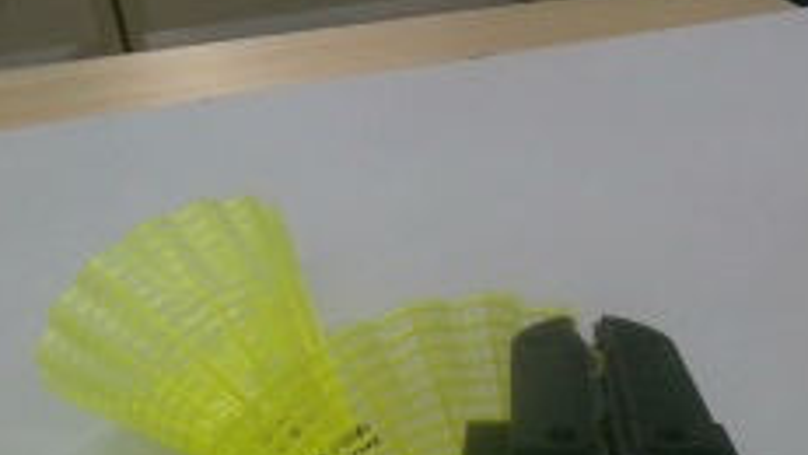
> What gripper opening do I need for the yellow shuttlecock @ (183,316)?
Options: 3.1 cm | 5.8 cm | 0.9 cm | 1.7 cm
5.8 cm
